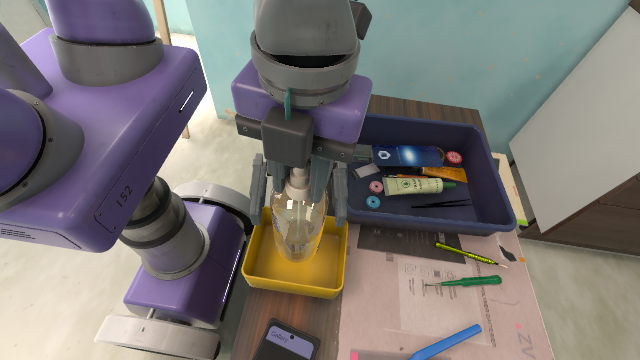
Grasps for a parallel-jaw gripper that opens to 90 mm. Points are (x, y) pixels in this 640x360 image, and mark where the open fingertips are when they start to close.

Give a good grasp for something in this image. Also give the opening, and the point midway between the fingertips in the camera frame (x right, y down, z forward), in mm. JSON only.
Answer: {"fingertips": [[458, 271], [467, 293]], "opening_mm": 38, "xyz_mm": [243, 174, 484]}

